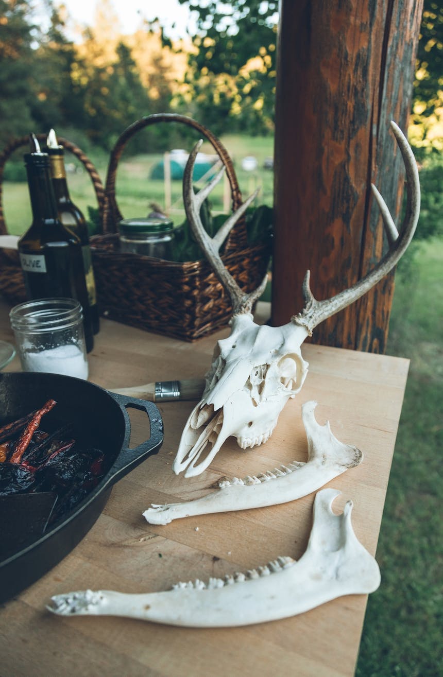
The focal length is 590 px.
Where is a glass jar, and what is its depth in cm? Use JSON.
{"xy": [51, 336], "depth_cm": 70.0}
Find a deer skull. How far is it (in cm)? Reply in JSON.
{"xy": [268, 350], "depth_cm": 61.3}
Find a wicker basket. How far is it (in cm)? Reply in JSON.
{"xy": [170, 280], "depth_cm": 82.7}
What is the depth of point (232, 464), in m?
0.586
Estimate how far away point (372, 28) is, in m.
0.716
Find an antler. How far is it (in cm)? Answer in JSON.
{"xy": [387, 262], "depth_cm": 70.8}
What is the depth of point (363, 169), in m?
0.767
